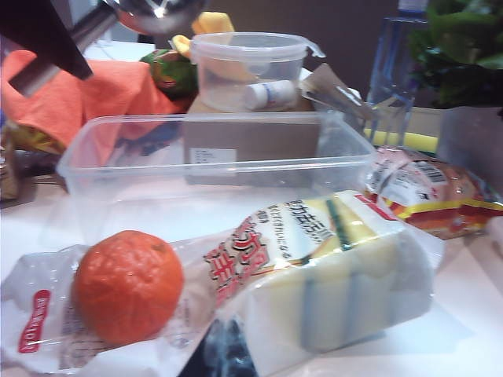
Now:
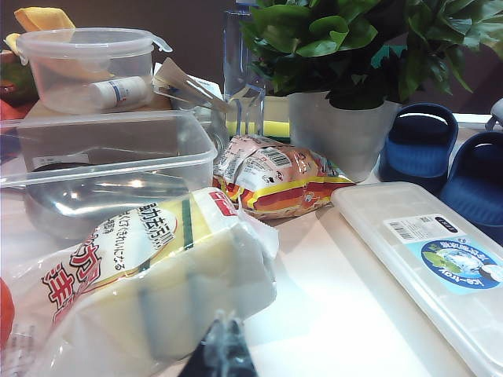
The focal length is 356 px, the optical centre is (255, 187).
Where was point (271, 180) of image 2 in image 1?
[425, 196]
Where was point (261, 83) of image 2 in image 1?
[410, 94]
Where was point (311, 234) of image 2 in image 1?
[457, 261]
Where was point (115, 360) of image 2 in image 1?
[273, 344]
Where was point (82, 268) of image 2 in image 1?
[244, 252]
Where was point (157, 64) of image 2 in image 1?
[303, 70]
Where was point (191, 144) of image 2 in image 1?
[336, 149]
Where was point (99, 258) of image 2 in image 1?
[263, 244]
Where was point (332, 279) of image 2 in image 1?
[488, 314]
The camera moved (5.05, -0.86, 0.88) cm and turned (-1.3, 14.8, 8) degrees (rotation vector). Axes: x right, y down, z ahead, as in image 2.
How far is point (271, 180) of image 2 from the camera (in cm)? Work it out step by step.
Same point in image 1: (425, 196)
Lens distortion: small
Without the rotation = (425, 196) rotated by (1.3, -14.8, -8) degrees = (322, 172)
Shift in x = 322 - 271 = 51 px
Pixels from centre = 322 - 255 = 67 px
Depth = (focal length · move right - pixels from centre · move ahead) / shift = (356 · 5.05 - 67 · 0.88) / 51 = (1797.8 - 58.96) / 51 = 1738.84 / 51 = 34.1 cm
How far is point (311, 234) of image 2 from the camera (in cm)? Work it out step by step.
Same point in image 1: (457, 261)
Lens distortion: small
Without the rotation = (457, 261) rotated by (1.3, -14.8, -8) degrees = (355, 226)
Shift in x = 355 - 311 = 44 px
Pixels from centre = 355 - 255 = 100 px
Depth = (focal length · move right - pixels from centre · move ahead) / shift = (356 · 5.05 - 100 · 0.88) / 44 = (1797.8 - 88) / 44 = 1709.8 / 44 = 38.9 cm
